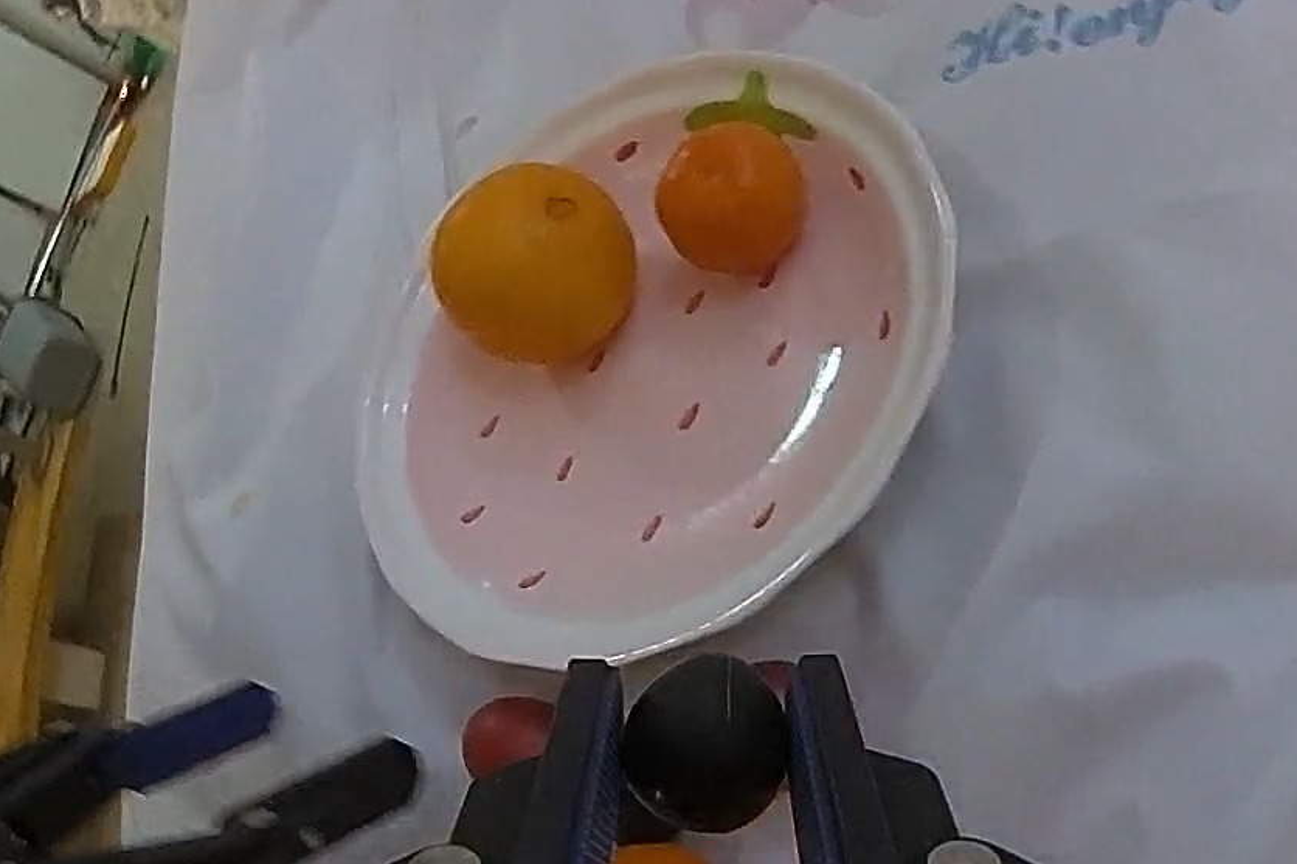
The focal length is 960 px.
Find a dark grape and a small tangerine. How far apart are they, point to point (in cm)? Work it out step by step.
Dark grape: at (705, 760), depth ≈ 11.1 cm
Small tangerine: at (729, 202), depth ≈ 25.7 cm
Gap across the image ≈ 10.5 cm
Depth gap = 25.7 − 11.1 = 14.6 cm
Total distance = √(gap across the image² + depth gap²) = √(10.5² + 14.6²) = 18.0 cm
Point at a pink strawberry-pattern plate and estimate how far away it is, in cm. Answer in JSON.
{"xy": [864, 500], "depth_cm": 21.1}
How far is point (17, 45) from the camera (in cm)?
197.2
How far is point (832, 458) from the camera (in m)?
0.238
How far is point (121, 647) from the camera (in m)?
1.307
